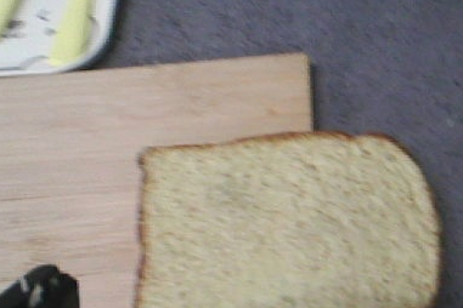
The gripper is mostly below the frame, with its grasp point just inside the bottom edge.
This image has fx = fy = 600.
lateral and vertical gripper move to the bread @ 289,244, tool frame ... 1.1 cm to the right and 7.4 cm down
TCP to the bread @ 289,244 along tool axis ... 14.9 cm
